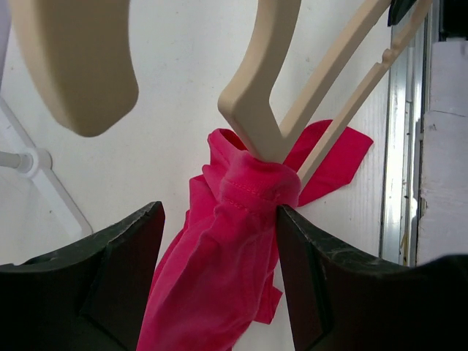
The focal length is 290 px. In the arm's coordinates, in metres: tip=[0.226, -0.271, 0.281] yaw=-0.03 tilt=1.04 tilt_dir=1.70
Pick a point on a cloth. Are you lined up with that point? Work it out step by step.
Cloth: at (234, 248)
Going straight down, the gripper lands at: (218, 210)
Offset right in the image ≈ 0.008 m
Offset up in the image ≈ -0.020 m
Image right, in the arm's axes = (cos(yaw), sin(yaw)) = (cos(-0.03), sin(-0.03)) = (1.000, -0.030)
Image up, in the arm's axes = (-sin(yaw), cos(yaw)) = (0.030, 1.000)
Move = offset right × image right + offset up × image up = 0.008 × (1.000, -0.030) + (-0.020) × (0.030, 1.000) = (0.007, -0.020) m
Goal = tip + move = (0.226, -0.271) + (0.007, -0.020) = (0.233, -0.291) m
Distance to move = √(0.007² + (-0.020)²) = 0.021 m
Lined up (within 0.02 m)? 0.021 ≥ 0.02, so no
